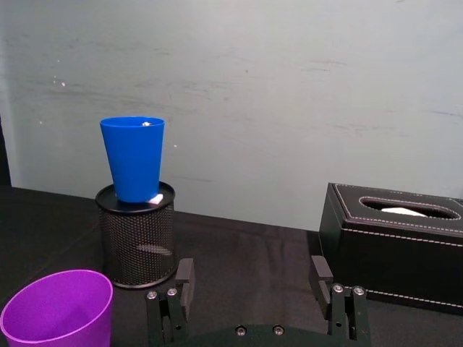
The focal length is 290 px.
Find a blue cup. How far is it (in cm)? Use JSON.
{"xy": [132, 159], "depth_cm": 27.2}
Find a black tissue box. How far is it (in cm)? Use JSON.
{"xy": [393, 242], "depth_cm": 29.2}
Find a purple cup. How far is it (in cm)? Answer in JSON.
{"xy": [58, 314], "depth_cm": 21.1}
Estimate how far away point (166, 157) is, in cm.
79.7
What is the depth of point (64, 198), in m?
0.517
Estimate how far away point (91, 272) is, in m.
0.209
